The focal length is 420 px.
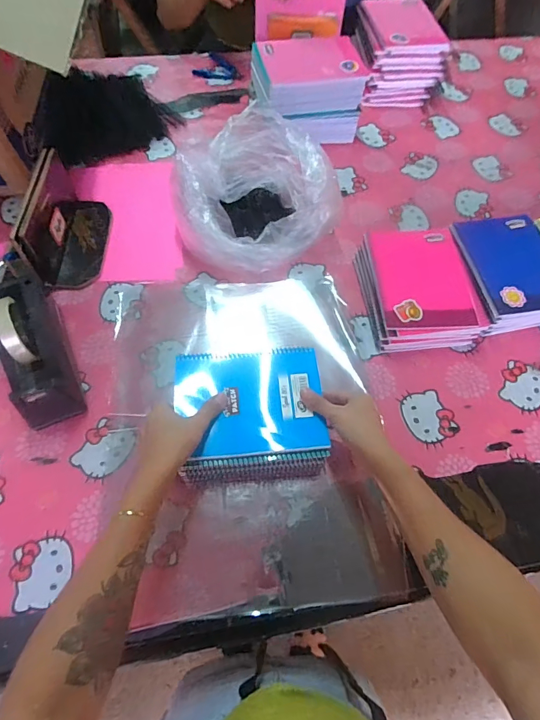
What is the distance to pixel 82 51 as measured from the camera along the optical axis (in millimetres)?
1916

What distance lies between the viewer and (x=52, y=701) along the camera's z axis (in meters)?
0.310

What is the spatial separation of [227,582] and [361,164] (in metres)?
0.828

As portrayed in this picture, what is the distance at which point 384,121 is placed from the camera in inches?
37.70

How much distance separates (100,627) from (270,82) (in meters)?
0.906

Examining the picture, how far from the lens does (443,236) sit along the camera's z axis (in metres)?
0.727

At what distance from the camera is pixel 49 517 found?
21.40 inches

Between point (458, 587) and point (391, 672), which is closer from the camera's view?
point (458, 587)

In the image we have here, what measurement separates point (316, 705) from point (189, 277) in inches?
24.11

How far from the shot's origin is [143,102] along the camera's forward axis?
37.29 inches

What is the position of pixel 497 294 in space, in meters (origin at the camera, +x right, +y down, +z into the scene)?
(0.367, -0.106, 0.667)

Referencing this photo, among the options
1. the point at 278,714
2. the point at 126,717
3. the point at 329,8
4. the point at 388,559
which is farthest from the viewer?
the point at 126,717

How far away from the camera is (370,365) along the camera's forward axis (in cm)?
65.8

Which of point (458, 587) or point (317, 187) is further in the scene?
point (317, 187)

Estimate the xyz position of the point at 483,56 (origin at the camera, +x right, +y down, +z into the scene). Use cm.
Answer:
(56.0, -79.4, 108.1)

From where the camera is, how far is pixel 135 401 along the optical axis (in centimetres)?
63.2

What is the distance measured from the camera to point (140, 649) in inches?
18.19

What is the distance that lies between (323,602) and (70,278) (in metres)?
0.639

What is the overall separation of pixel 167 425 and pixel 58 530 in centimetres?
20.7

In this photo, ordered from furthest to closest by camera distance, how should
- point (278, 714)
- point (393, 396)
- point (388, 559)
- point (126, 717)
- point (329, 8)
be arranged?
point (126, 717) > point (329, 8) > point (393, 396) > point (388, 559) > point (278, 714)

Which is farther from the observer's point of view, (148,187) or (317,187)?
(148,187)

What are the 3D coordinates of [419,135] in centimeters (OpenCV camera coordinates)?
(34.1, -51.2, 94.2)

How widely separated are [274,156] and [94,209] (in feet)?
1.165
